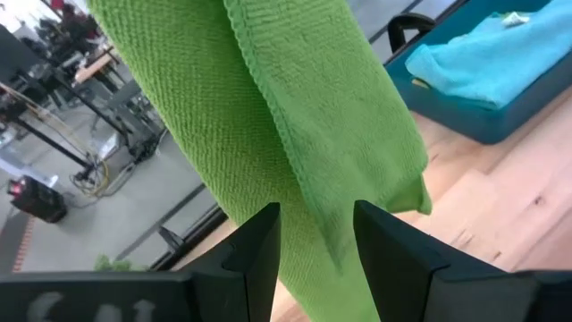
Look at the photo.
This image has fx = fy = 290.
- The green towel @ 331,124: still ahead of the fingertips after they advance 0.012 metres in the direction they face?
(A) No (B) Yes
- B
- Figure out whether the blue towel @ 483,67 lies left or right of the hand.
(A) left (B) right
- B
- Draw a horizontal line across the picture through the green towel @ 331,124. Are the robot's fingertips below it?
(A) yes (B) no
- A
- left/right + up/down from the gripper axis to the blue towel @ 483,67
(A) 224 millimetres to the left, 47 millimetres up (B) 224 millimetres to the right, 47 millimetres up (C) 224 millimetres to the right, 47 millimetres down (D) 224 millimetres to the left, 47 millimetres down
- B
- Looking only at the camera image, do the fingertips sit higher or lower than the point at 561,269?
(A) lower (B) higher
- B
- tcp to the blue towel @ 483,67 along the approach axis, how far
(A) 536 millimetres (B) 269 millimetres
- B
